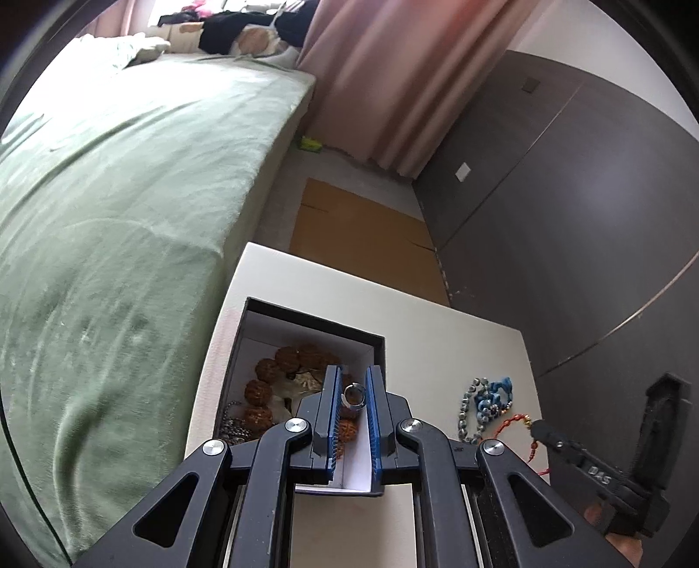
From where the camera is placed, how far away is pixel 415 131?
1.235 m

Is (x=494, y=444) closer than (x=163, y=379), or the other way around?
(x=494, y=444)

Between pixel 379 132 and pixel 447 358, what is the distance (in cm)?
134.5

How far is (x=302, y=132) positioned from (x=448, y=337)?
1441 mm

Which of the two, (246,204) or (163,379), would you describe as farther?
(246,204)

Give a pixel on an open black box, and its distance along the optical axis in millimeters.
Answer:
[315, 323], 182 millimeters

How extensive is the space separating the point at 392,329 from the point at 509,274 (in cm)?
72.0

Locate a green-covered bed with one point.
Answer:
(109,196)

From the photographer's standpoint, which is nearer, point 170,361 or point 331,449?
point 331,449

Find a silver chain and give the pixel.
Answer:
[233,426]

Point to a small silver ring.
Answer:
(355,396)

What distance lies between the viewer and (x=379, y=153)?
53.47 inches

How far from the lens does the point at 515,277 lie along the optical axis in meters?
0.765

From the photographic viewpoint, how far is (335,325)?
18.4cm

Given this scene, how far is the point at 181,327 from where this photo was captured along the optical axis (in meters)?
0.187

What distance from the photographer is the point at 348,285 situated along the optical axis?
28.6cm

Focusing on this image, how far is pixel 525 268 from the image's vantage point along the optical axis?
0.728 metres

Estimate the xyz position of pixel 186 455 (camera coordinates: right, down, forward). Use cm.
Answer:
(-11.1, 10.2, 13.5)

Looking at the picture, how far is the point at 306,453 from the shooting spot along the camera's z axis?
6.9cm

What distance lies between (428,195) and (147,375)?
150.2 centimetres

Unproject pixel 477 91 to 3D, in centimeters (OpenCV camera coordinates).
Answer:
(69.5, -117.0, 101.1)
